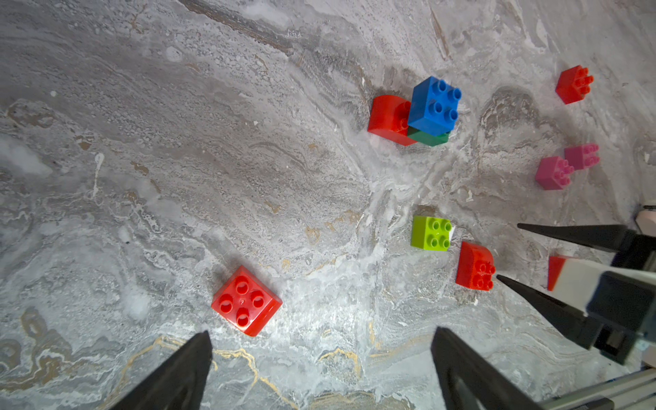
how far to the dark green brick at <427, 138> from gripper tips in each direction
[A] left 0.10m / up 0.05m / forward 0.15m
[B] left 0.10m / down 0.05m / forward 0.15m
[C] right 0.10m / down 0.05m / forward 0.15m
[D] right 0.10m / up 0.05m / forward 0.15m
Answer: [D] right 0.10m / up 0.05m / forward 0.15m
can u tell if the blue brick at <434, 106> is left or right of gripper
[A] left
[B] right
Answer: [B] right
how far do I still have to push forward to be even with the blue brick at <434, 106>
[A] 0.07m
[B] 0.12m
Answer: [B] 0.12m
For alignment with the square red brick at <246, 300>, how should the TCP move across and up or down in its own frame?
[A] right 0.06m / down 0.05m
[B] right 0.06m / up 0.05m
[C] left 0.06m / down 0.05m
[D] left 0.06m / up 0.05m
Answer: [C] left 0.06m / down 0.05m
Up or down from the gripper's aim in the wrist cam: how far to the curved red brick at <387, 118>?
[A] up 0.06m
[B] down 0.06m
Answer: [A] up 0.06m
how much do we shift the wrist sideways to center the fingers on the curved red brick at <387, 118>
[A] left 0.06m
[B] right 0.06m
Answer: [B] right 0.06m
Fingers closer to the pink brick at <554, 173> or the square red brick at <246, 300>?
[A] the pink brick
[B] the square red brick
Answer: [B] the square red brick
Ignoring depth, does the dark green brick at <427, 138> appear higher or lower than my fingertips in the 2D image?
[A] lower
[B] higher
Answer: [B] higher
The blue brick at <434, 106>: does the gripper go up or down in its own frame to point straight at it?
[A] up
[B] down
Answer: [A] up
